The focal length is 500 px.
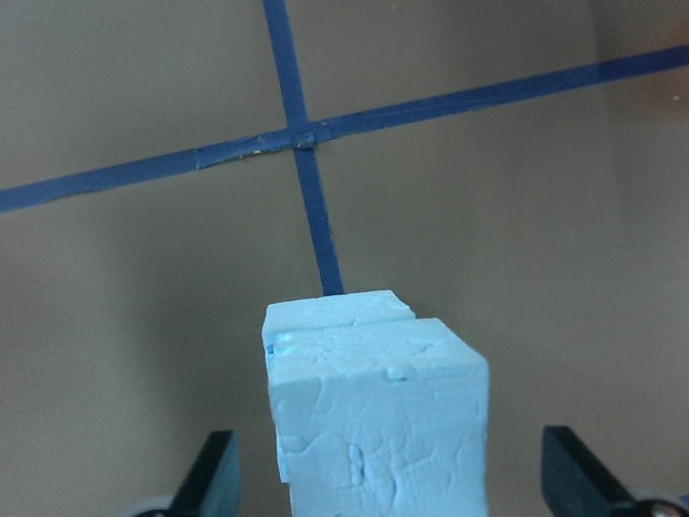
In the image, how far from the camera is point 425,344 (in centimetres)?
16.7

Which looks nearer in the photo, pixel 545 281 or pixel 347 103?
pixel 347 103

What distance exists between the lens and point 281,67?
0.750 ft

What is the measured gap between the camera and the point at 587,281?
25.8cm

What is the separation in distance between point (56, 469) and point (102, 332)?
7.8cm

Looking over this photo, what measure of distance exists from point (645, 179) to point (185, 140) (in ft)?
0.737

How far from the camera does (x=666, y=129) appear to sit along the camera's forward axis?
0.248 meters

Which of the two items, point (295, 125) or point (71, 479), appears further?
point (71, 479)

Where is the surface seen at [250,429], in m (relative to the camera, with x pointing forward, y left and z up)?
(0.259, 0.053, -0.088)

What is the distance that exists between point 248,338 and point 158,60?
13.5 centimetres

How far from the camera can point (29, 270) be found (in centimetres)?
23.6

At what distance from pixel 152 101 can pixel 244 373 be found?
0.136 metres

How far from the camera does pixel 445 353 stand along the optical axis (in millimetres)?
155

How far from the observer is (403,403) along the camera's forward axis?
14.2 centimetres

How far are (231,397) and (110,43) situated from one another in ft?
0.573

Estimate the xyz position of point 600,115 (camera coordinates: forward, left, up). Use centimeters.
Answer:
(24.4, -12.0, 6.9)

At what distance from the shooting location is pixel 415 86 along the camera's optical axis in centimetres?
23.6

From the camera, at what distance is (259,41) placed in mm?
226

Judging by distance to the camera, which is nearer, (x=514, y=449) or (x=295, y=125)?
(x=295, y=125)

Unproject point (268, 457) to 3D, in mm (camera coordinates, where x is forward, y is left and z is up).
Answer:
(263, 44, -104)

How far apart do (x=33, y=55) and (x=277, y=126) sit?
109 millimetres
